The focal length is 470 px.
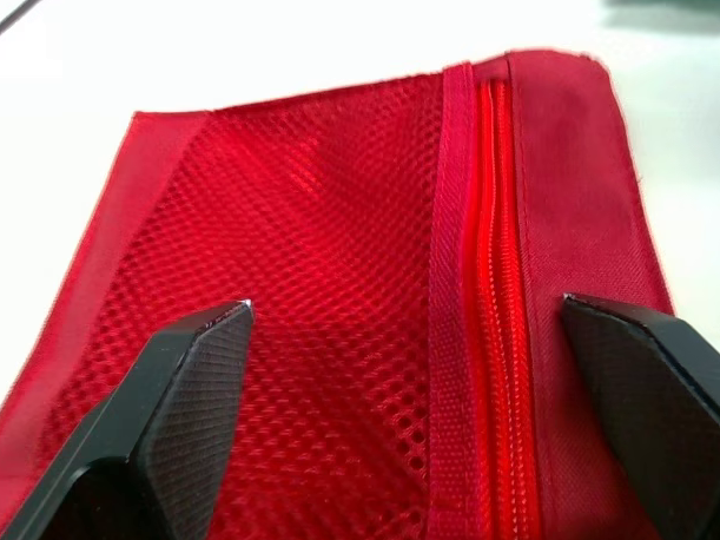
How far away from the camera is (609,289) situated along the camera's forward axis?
0.098m

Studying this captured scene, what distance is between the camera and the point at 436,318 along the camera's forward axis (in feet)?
0.328

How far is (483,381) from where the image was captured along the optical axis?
0.294ft

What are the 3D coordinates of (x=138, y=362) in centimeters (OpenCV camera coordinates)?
(-3.3, 1.4, 6.9)

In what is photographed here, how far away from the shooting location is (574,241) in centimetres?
10.5

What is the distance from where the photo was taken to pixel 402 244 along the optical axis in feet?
0.377

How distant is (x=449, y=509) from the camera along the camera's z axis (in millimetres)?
81

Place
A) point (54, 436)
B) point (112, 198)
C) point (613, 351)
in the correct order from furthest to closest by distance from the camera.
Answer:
point (112, 198) → point (54, 436) → point (613, 351)

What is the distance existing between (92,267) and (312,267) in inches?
3.08

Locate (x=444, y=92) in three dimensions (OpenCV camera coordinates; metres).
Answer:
(0.025, -0.052, 0.135)

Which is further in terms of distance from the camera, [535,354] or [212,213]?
[212,213]

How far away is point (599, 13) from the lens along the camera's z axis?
0.168m

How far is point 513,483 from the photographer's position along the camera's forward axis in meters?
0.080

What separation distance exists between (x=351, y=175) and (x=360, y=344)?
0.181ft

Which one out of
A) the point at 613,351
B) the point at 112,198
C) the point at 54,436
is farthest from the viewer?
the point at 112,198

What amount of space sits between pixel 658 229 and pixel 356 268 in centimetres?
7.7

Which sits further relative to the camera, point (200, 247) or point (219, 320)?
point (200, 247)

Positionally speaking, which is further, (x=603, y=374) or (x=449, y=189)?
(x=449, y=189)

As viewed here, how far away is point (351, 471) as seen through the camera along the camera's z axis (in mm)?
91

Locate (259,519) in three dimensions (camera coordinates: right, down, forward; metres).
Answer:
(-0.019, 0.048, 0.089)

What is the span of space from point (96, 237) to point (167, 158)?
3.7 centimetres

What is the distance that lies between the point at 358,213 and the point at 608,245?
62 millimetres
